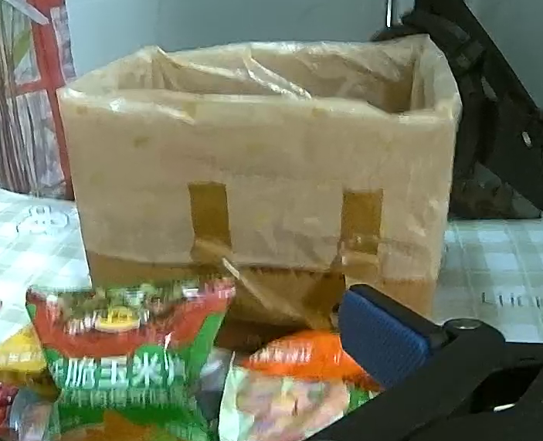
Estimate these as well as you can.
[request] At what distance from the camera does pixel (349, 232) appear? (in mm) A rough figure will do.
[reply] 402 millimetres
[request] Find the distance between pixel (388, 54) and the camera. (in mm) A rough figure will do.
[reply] 523 millimetres
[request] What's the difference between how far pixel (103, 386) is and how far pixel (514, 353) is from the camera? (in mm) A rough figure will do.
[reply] 193 millimetres
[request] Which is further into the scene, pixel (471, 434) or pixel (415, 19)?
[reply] pixel (415, 19)
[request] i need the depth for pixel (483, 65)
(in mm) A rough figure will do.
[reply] 1322 millimetres
